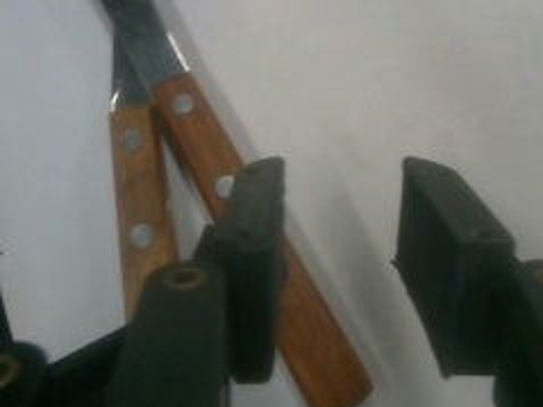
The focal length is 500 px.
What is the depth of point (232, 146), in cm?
13.7
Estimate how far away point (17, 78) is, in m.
0.16
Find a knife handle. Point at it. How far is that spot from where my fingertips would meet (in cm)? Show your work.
Where the fingertips would meet: pixel (338, 192), depth ≈ 11.2 cm
Knife handle: pixel (144, 217), depth ≈ 11.6 cm
Ahead = object depth − fingertip depth = 11.6 − 11.2 = 0.4 cm
Right of the fingertips ≈ -4.5 cm
Down from the fingertips ≈ 0.6 cm
Total distance = √(ahead² + right² + down²) = √(0.4² + (-4.5)² + 0.6²) = 4.6 cm
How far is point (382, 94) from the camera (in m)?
0.15
